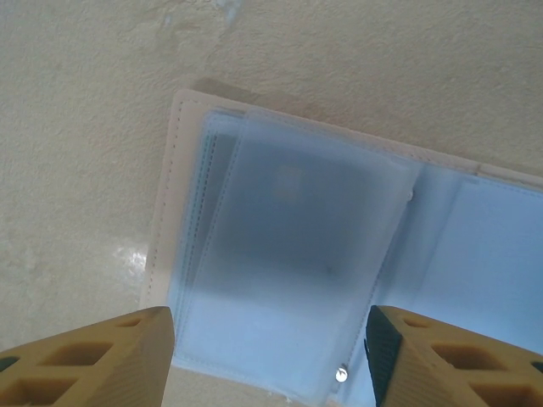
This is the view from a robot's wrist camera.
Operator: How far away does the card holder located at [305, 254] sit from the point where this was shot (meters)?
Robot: Depth: 0.117 meters.
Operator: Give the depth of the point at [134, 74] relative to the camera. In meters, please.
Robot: I'd say 0.117 meters.
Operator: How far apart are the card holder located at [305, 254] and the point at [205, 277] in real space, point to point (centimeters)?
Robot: It comes to 3.8 centimeters.
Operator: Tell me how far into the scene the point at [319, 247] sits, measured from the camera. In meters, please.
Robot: The point at [319, 247] sits about 0.115 meters away.
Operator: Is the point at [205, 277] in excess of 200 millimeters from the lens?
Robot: No
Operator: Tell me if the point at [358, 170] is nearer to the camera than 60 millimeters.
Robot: No
